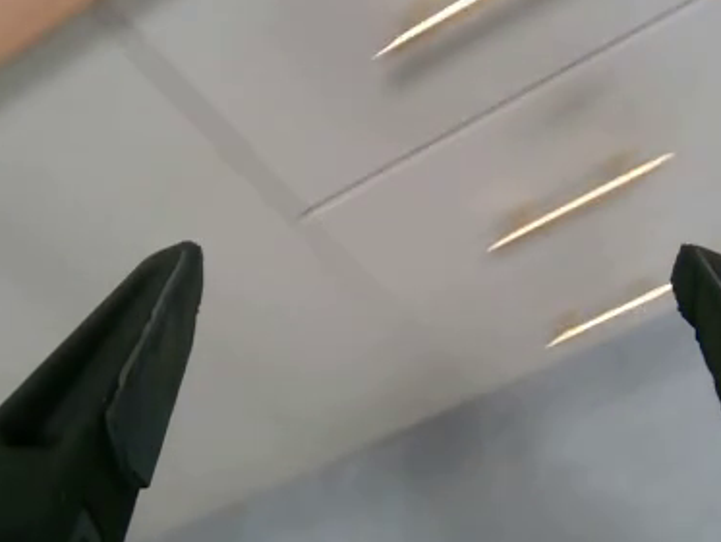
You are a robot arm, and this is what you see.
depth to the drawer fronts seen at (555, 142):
53.1 cm
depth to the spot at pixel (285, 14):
38.6 cm
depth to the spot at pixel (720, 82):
52.2 cm
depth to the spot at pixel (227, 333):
59.5 cm
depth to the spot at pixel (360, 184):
50.3 cm
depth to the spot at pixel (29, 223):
45.2 cm
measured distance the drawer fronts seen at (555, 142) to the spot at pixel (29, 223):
41.0 cm
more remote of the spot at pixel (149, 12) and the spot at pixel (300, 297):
the spot at pixel (300, 297)
